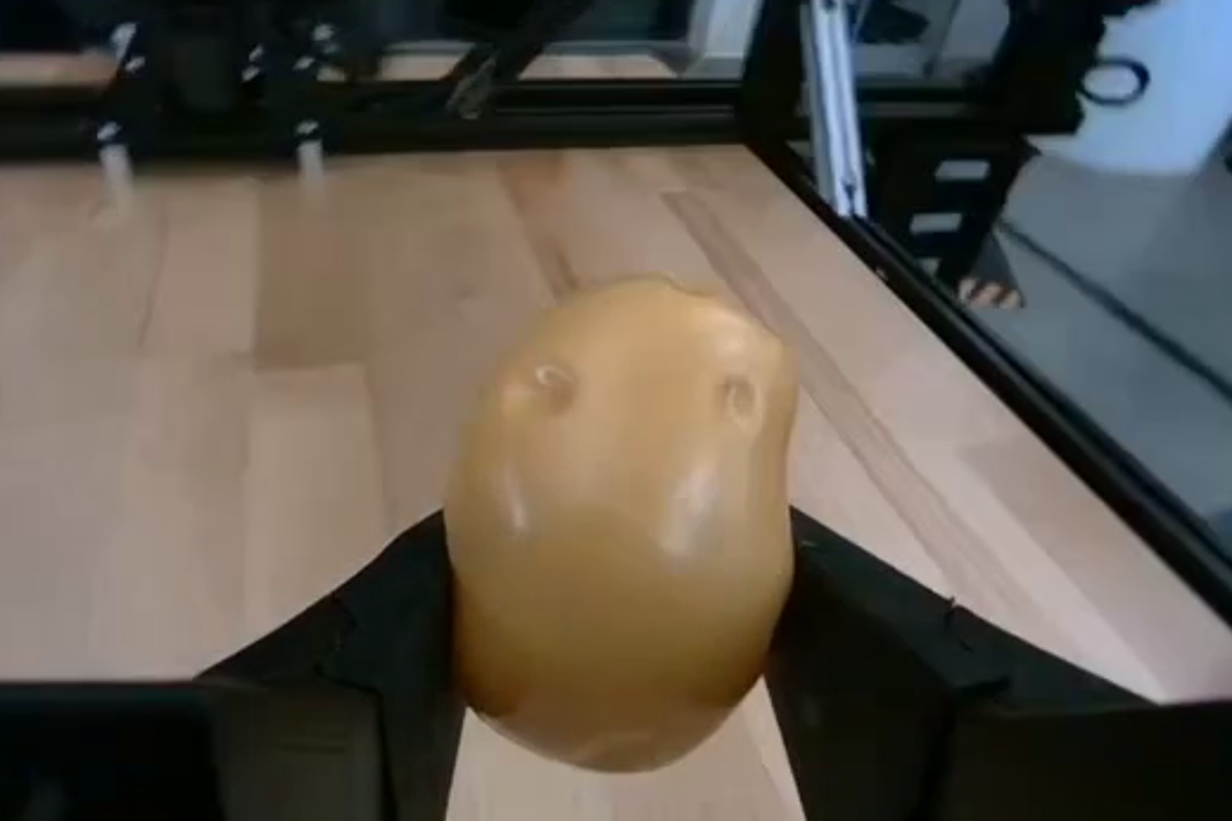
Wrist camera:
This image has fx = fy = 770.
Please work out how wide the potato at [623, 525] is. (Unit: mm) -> 36
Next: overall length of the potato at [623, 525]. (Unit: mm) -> 52
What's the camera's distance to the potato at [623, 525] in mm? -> 69
